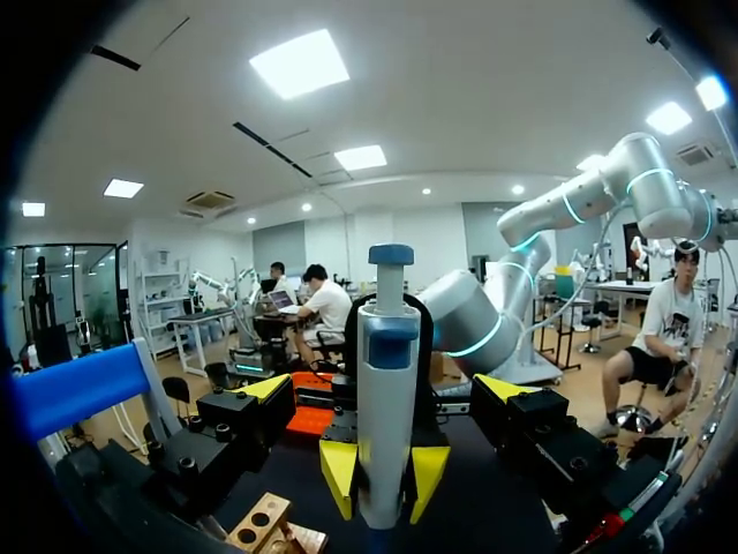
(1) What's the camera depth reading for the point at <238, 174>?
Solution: 8.9 feet
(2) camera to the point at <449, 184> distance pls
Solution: 12.6 feet
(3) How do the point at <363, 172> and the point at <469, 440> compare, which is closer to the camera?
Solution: the point at <469, 440>
